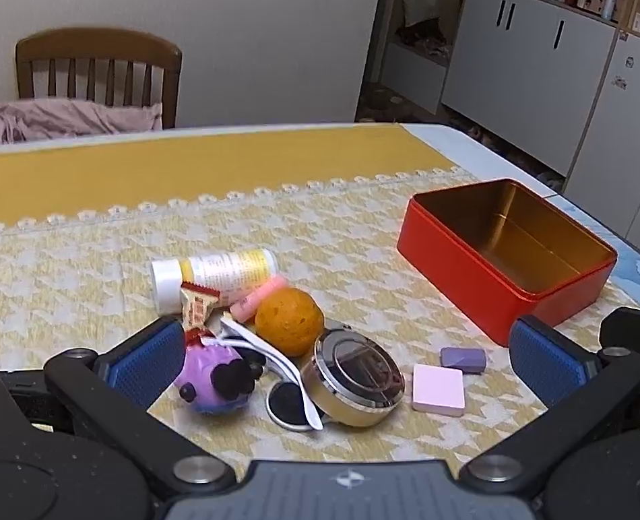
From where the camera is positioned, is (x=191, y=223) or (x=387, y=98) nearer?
(x=191, y=223)

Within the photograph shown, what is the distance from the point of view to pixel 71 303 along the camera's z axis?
1.334 ft

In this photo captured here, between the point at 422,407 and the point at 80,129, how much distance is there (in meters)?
0.978

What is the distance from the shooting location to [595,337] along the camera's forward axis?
47.3 centimetres

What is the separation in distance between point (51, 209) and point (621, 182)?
2.276m

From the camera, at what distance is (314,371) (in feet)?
1.135

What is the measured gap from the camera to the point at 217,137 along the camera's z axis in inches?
28.01

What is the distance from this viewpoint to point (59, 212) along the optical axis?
50.6 centimetres

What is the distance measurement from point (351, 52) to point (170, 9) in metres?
0.620

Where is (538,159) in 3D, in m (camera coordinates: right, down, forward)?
(1.136, -0.506, 2.414)

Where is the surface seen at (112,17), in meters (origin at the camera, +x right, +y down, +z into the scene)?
(-0.547, -0.608, 1.116)

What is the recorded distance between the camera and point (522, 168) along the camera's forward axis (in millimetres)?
2551

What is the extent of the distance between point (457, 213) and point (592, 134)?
193.8 centimetres

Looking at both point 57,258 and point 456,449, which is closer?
point 456,449

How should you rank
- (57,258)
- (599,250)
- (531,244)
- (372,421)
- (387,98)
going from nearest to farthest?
(372,421)
(57,258)
(599,250)
(531,244)
(387,98)

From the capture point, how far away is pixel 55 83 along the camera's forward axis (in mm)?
1124

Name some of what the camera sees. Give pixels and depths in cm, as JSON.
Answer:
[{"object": "wooden chair", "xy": [101, 75], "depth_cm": 114.3}, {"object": "pink square", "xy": [438, 388], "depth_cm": 38.6}, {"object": "empty red tin", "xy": [508, 254], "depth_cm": 58.9}, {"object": "purple block", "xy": [462, 360], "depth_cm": 41.2}, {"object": "orange ball", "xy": [287, 321], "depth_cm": 37.7}, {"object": "purple toy", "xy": [212, 381], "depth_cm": 31.8}]

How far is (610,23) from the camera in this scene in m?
1.866
